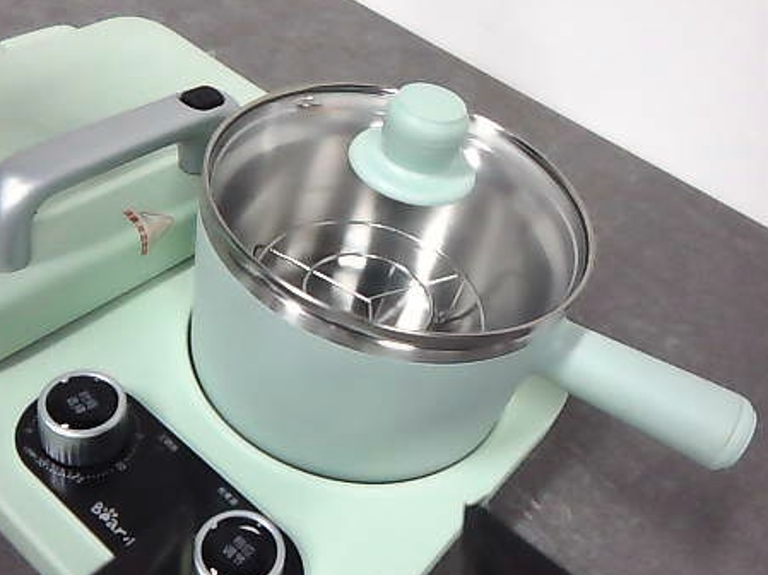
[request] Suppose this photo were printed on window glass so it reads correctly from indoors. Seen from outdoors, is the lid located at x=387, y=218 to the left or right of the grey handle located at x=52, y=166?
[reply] Left
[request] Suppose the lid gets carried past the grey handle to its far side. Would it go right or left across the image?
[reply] Left
